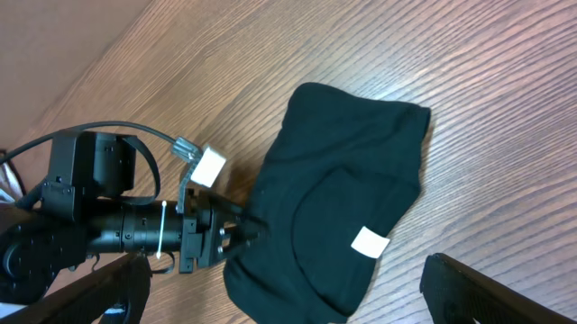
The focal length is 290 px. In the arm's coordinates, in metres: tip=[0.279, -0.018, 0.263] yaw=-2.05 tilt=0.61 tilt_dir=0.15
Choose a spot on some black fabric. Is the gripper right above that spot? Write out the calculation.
Black fabric: pixel (337, 185)
Going straight down, the gripper lands at: (373, 203)
Error right in the picture ≈ -0.041 m
Error up in the picture ≈ 0.019 m
Picture right, in the arm's axes = (cos(yaw), sin(yaw)) = (cos(-2.05), sin(-2.05)) = (-0.461, -0.887)
Picture up, in the arm's axes = (-sin(yaw), cos(yaw)) = (0.887, -0.461)
Move = error right × picture right + error up × picture up = -0.041 × (-0.461, -0.887) + 0.019 × (0.887, -0.461) = (0.036, 0.028) m
Target = tip + move = (0.279, -0.018) + (0.036, 0.028) = (0.315, 0.010) m
Distance to move = √(0.036² + 0.028²) = 0.046 m
Lined up (within 0.02 m)? 0.046 ≥ 0.02, so no
